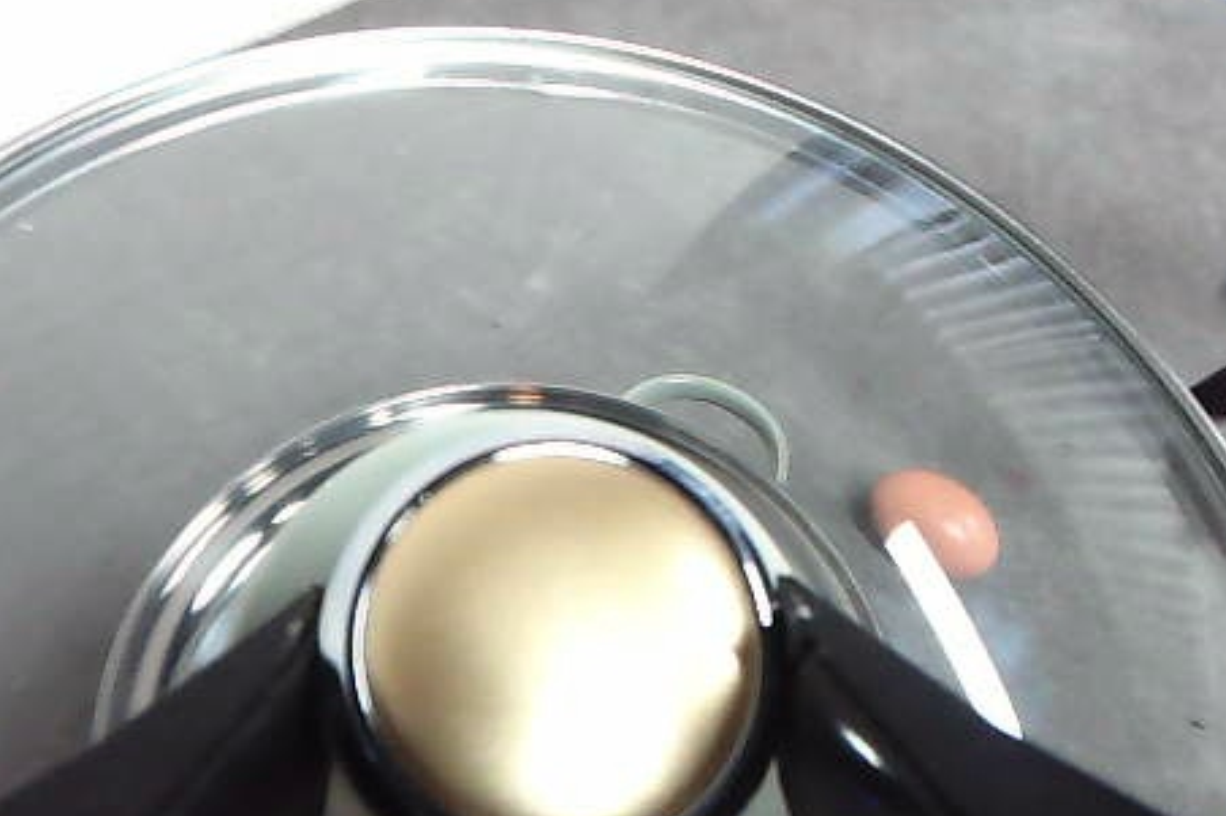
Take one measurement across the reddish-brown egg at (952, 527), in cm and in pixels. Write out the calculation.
Real size ≈ 6.4 cm
Opposite edges: (877, 482), (998, 555)
Apparent size = √((998 - 877)² + (555 - 482)²) = 141 px
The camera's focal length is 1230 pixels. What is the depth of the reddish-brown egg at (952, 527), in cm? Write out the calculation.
Distance from the camera = focal length × real size / apparent size = 1230 × 6.4 / 141 = 55.8 cm
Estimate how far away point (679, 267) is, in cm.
68.5
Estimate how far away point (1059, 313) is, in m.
0.23
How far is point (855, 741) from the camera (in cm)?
9.8
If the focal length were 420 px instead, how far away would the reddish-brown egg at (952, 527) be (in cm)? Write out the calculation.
Distance from the camera = focal length × real size / apparent size = 420 × 6.4 / 141 = 19.1 cm
